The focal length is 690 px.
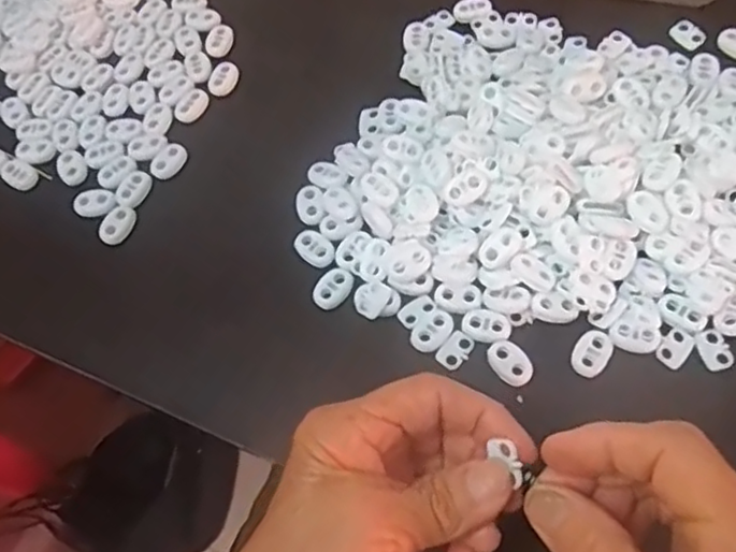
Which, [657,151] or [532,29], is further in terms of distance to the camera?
[532,29]

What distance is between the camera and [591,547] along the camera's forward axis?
0.219m

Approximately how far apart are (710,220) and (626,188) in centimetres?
4.2

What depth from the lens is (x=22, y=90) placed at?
416mm

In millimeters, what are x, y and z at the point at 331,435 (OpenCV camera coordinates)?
(-13, 56, 242)

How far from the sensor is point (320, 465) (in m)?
0.235

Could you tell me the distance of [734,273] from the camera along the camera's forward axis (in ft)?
1.042

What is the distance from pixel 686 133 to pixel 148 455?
987mm

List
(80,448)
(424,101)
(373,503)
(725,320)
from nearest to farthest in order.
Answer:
(373,503) → (725,320) → (424,101) → (80,448)

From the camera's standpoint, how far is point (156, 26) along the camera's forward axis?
428mm

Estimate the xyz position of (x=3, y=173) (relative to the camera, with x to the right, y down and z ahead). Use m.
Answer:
(-0.207, -0.058, 0.392)

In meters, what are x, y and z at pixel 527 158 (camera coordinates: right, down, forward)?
(0.077, -0.057, 0.335)

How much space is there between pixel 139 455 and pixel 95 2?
0.833 metres

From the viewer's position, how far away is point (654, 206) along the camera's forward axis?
32.5 centimetres

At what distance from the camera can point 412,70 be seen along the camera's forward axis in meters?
0.390

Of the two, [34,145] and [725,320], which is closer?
[725,320]

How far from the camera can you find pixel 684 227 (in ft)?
1.052

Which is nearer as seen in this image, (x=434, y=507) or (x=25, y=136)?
(x=434, y=507)

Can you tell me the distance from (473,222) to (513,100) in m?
0.073

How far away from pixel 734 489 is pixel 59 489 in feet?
3.464

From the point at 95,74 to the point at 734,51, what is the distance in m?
0.368

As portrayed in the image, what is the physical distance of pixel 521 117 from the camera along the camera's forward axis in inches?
14.02

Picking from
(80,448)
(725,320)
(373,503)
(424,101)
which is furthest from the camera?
(80,448)
